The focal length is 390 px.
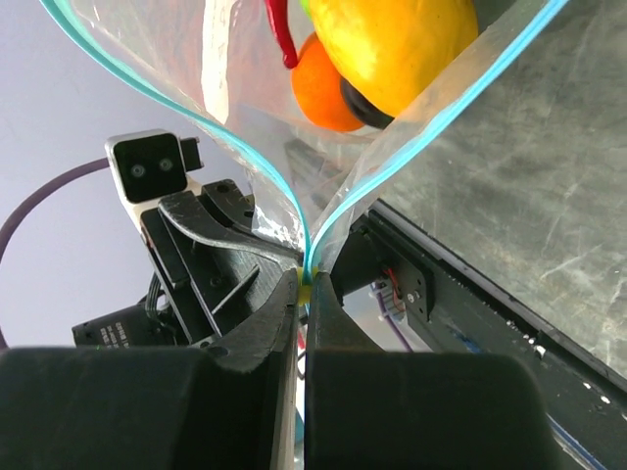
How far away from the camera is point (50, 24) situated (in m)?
0.47

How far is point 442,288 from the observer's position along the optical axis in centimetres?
35.7

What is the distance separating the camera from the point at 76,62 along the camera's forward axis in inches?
19.36

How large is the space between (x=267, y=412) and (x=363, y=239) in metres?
0.39

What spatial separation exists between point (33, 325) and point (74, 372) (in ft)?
2.47

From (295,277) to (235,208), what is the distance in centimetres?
10.7

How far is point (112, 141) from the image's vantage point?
237 mm

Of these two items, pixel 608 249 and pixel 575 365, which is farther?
pixel 575 365

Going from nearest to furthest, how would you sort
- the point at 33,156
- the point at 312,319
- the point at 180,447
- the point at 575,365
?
the point at 180,447, the point at 312,319, the point at 575,365, the point at 33,156

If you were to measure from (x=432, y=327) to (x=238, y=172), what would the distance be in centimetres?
41.2

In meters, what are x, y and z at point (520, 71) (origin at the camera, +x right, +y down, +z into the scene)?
(0.102, -0.082, 0.194)

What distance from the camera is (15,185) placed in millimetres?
526

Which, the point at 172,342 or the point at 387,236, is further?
the point at 387,236

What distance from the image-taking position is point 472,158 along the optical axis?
0.25 m

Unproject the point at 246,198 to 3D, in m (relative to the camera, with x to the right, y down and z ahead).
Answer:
(-0.047, -0.022, 0.242)

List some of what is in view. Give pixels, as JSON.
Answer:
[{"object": "red chili", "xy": [279, 34]}, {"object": "teal zipper", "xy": [235, 147]}, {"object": "yellow fruit", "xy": [402, 44]}, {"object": "dark round fruit", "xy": [367, 108]}]

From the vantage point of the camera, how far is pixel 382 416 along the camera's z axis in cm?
3.0

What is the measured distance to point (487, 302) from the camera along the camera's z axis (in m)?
0.30
